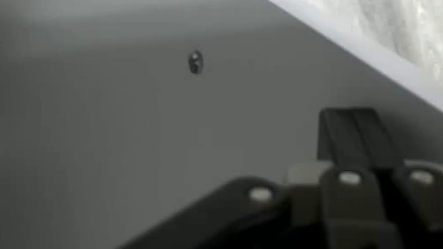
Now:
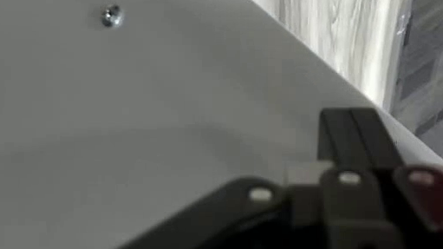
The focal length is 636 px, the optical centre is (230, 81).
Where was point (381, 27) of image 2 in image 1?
out of view
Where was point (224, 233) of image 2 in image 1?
on the gripper
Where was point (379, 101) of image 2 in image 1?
out of view
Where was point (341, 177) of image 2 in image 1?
on the gripper
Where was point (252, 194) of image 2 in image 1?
on the gripper
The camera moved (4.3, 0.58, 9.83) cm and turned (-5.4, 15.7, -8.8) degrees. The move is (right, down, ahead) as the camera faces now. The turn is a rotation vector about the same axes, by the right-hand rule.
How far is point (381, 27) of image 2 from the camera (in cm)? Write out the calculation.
In image 1: out of view, so can't triangulate
Estimated depth: about 183.3 cm
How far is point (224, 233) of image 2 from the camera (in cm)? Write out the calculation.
In image 1: it moves with the camera, so can't triangulate
Estimated depth: about 10.8 cm
